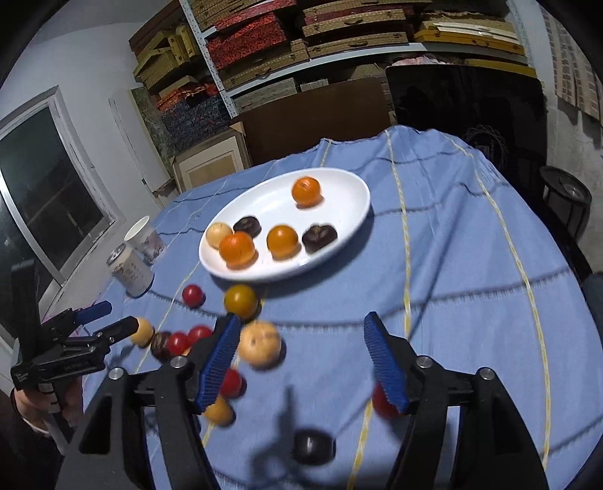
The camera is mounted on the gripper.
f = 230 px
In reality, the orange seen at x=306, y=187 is 44 millimeters wide.
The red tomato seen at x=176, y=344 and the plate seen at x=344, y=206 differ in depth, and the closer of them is the red tomato.
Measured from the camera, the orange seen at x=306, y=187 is 342 millimeters away.
